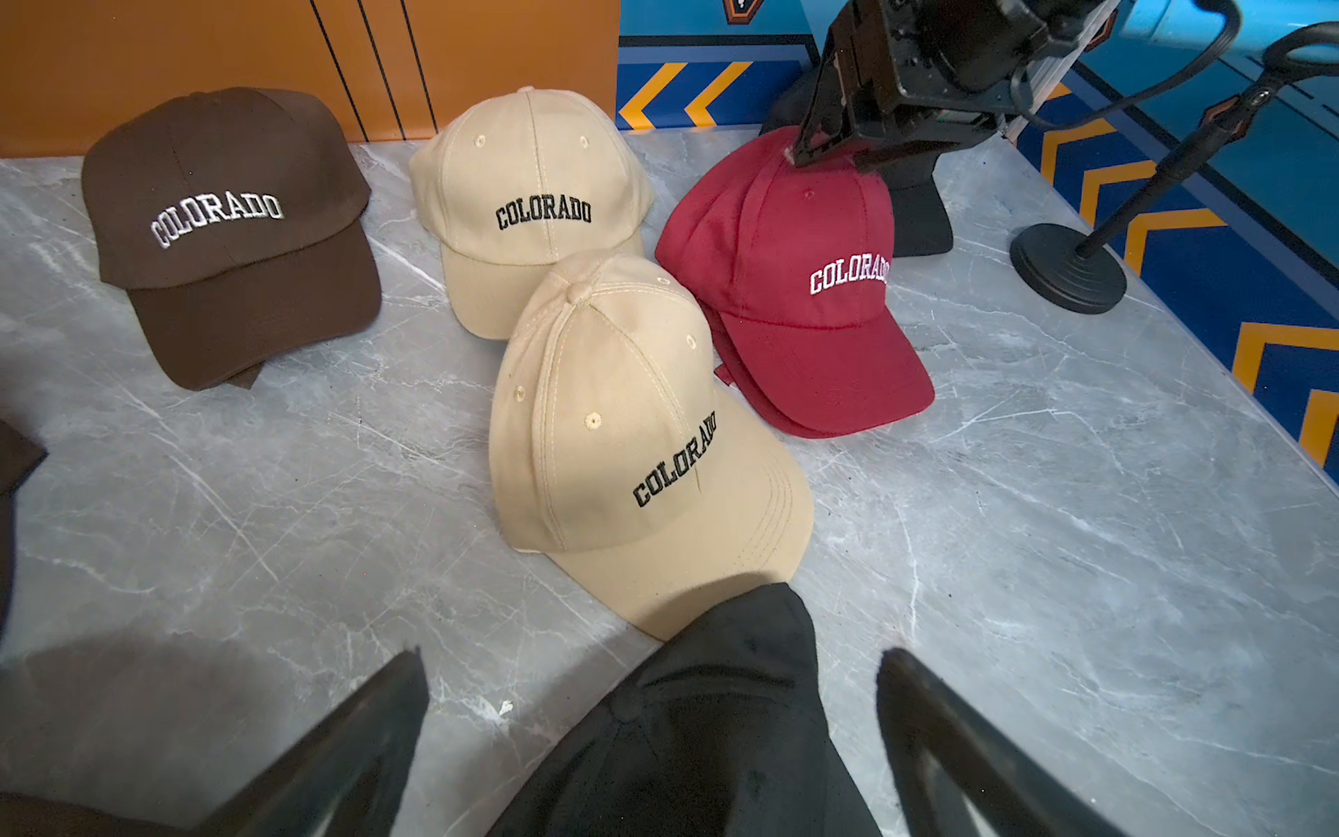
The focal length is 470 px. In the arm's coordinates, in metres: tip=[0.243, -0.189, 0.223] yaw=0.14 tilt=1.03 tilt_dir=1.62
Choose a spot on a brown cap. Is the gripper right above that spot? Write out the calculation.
Brown cap: at (225, 187)
Going straight down, the gripper lands at: (606, 703)
Offset right in the picture ≈ -0.281 m
Offset up in the picture ≈ 0.287 m
Picture right, in the arm's axes = (cos(yaw), sin(yaw)) = (cos(0.14), sin(0.14)) = (0.990, 0.140)
Picture up, in the arm's axes = (-sin(yaw), cos(yaw)) = (-0.140, 0.990)
Move = offset right · picture right + offset up · picture up = -0.281 · (0.990, 0.140) + 0.287 · (-0.140, 0.990) = (-0.318, 0.245) m
New position = tip + move = (0.243, -0.189) + (-0.318, 0.245) = (-0.075, 0.056) m
Distance to move = √((-0.318)² + 0.245²) = 0.401 m
Lined up (within 0.02 m)? 0.401 ≥ 0.02, so no
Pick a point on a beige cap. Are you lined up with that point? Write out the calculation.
Beige cap: at (532, 187)
Going straight down, the gripper lands at: (606, 703)
Offset right in the picture ≈ -0.078 m
Offset up in the picture ≈ 0.328 m
Picture right, in the arm's axes = (cos(yaw), sin(yaw)) = (cos(0.14), sin(0.14)) = (0.990, 0.140)
Picture up, in the arm's axes = (-sin(yaw), cos(yaw)) = (-0.140, 0.990)
Move = offset right · picture right + offset up · picture up = -0.078 · (0.990, 0.140) + 0.328 · (-0.140, 0.990) = (-0.123, 0.314) m
New position = tip + move = (0.243, -0.189) + (-0.123, 0.314) = (0.120, 0.125) m
Distance to move = √((-0.123)² + 0.314²) = 0.337 m
Lined up (within 0.02 m)? 0.337 ≥ 0.02, so no
